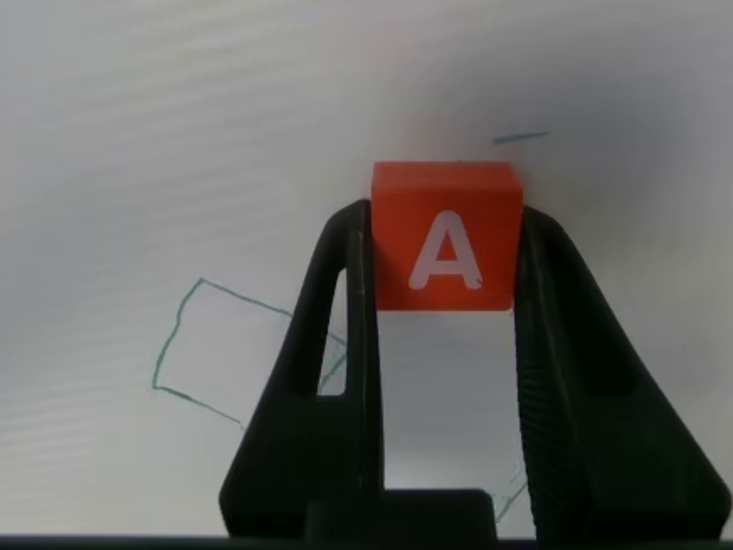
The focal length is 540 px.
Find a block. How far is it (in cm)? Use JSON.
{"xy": [444, 204], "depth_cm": 10.6}
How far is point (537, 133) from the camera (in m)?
0.10
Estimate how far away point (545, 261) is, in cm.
10.1
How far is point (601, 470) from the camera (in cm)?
6.6
